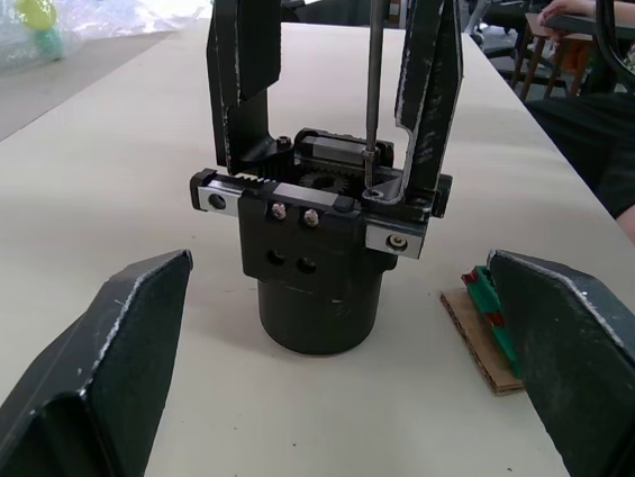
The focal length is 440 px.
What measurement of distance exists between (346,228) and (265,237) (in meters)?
0.025

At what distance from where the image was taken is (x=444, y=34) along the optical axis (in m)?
0.103

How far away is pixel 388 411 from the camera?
0.482 feet

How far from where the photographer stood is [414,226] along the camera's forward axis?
0.410 ft

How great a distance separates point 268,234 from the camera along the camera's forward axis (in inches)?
5.08

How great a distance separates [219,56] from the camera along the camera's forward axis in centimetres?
12.0

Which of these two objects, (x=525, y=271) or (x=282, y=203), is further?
(x=282, y=203)

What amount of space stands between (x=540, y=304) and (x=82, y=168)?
0.277m

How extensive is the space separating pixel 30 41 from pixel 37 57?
0.054 feet

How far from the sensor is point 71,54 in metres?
0.476

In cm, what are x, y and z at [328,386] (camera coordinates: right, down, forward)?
(0.4, 5.1, 15.4)

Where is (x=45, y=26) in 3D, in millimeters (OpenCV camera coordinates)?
(-273, -213, 432)

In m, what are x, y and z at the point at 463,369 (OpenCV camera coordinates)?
(0.053, 0.047, 0.162)

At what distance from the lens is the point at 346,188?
145 mm

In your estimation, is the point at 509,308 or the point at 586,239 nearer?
the point at 509,308

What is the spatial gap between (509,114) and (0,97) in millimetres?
432

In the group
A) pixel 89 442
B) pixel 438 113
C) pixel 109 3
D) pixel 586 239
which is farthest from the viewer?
pixel 109 3

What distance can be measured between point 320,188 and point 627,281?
0.156 metres

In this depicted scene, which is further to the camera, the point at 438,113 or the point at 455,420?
the point at 455,420

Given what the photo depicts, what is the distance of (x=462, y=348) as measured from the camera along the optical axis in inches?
6.72

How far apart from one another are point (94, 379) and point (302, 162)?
0.367 feet

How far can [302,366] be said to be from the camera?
0.161 m

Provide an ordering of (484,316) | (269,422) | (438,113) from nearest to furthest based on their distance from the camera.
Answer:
(438,113) < (269,422) < (484,316)
